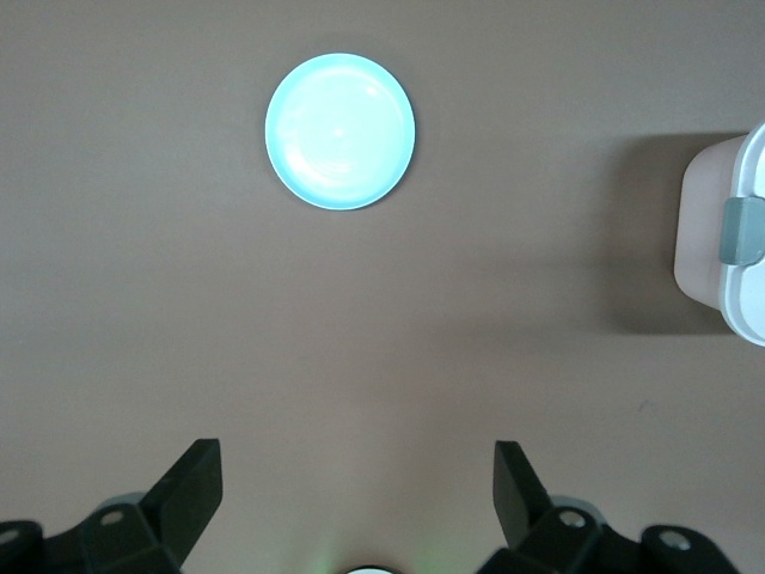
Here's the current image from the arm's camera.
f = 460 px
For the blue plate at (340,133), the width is 18.6 cm.
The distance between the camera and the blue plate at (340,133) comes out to 57.9 cm.
